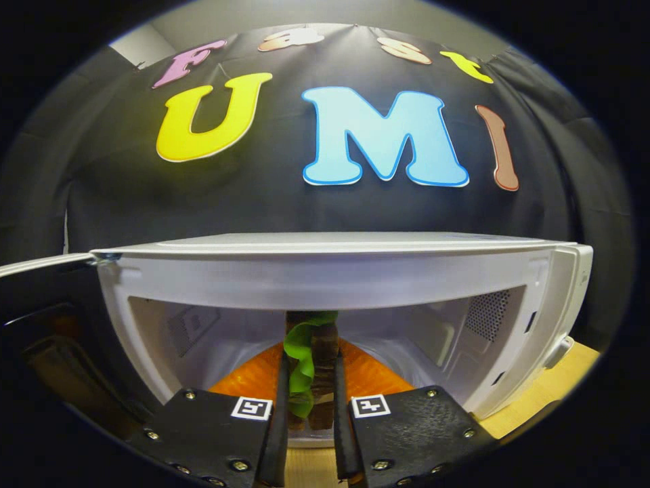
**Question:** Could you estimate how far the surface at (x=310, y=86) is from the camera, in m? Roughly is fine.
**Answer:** 0.40 m.

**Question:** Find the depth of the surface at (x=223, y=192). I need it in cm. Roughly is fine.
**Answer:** 40 cm.

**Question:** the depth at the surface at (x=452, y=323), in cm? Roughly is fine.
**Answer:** 20 cm.

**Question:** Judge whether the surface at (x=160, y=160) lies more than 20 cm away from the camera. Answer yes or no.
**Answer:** Yes.

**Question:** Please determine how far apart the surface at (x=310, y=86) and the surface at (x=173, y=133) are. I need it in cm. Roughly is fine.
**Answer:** 36 cm.

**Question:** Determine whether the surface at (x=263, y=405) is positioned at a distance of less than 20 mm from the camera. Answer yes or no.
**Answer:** No.

